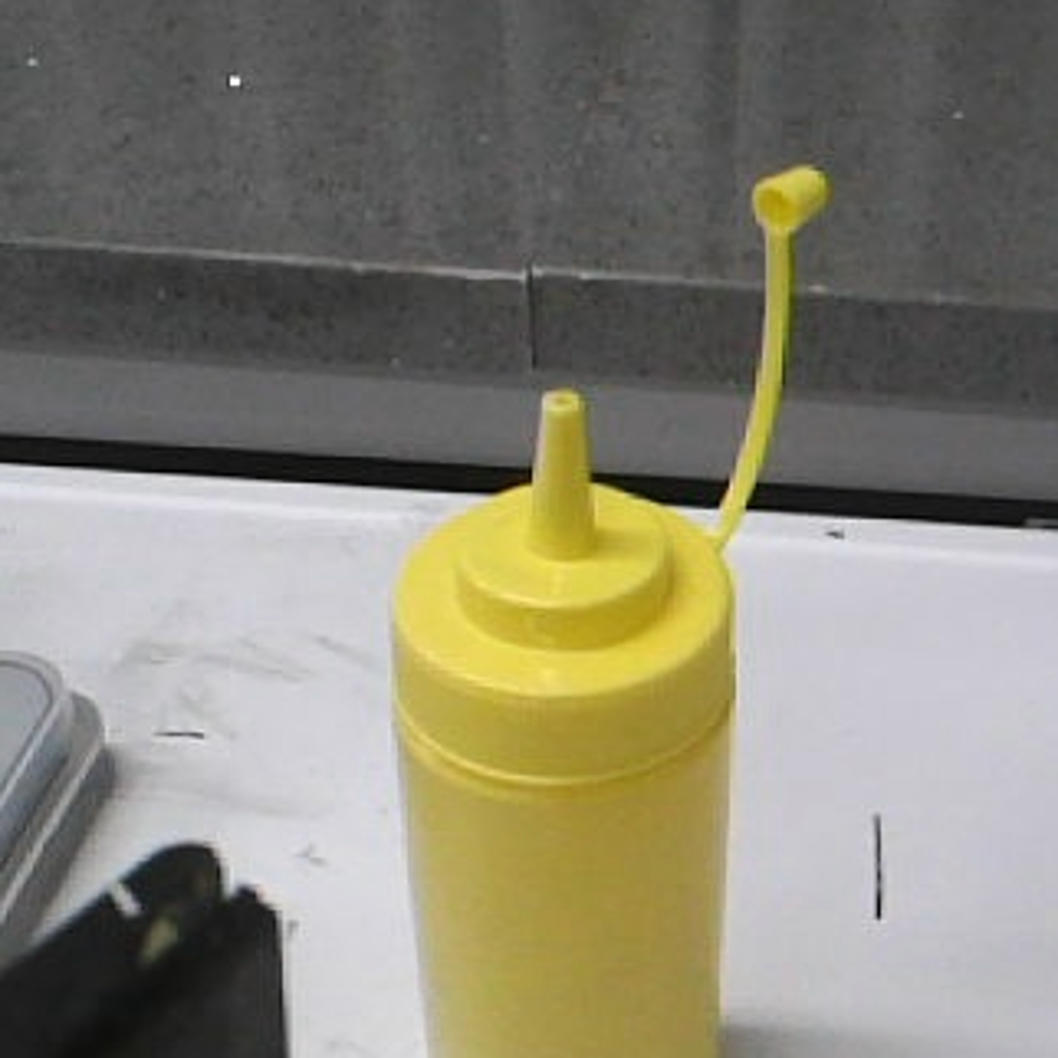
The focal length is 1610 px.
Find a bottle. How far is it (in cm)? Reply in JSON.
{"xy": [566, 616], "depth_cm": 26.7}
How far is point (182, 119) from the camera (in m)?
0.622
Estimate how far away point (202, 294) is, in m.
0.541
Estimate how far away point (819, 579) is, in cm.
55.3
